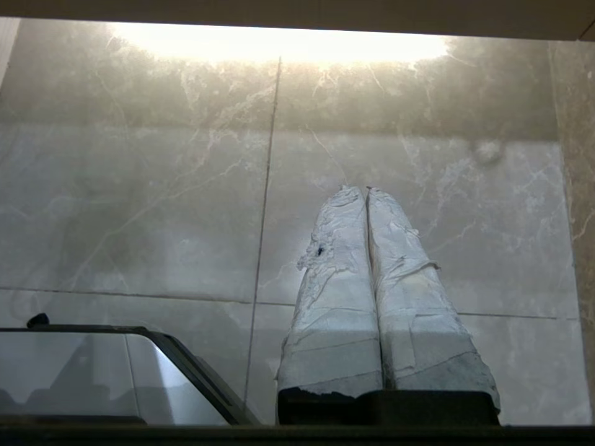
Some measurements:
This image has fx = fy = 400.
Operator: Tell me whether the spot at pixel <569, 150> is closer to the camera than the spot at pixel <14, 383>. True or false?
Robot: False
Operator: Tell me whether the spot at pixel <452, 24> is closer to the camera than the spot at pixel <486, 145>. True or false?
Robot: True
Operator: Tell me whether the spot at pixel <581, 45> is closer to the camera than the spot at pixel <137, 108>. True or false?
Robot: True
